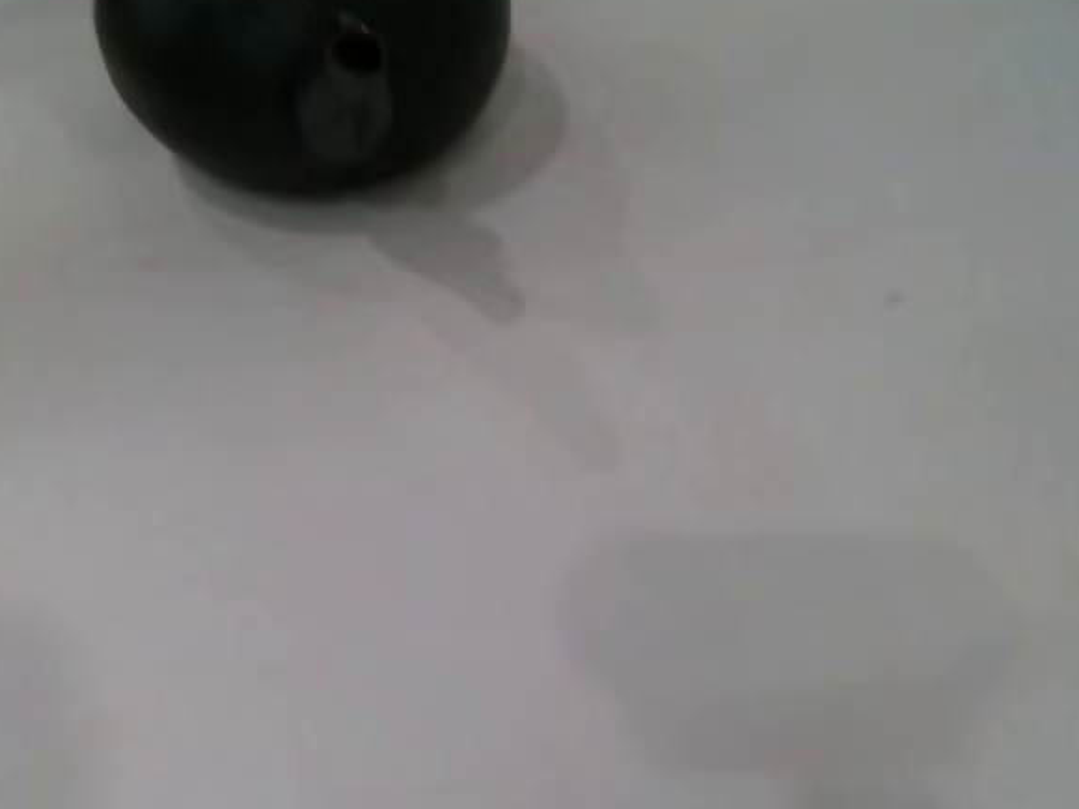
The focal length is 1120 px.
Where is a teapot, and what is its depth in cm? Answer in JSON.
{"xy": [299, 53], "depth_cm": 31.2}
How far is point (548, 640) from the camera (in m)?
0.263
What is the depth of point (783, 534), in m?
0.282
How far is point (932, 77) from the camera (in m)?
0.417
